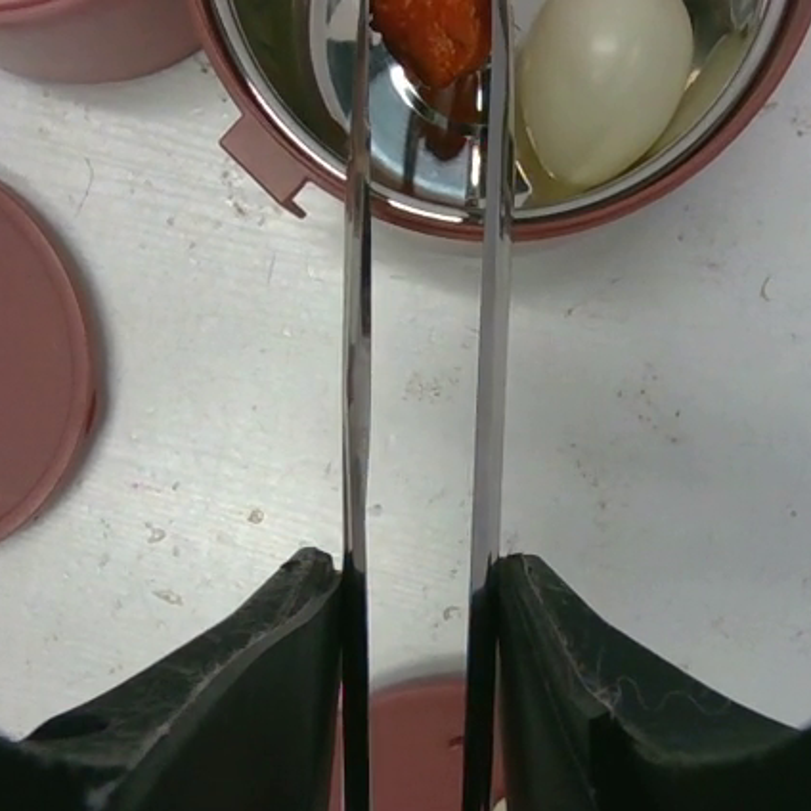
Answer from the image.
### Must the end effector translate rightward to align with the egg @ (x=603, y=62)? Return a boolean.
True

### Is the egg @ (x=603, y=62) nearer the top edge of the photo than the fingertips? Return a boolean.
True

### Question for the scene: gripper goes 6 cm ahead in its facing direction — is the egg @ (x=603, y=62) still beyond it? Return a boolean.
True

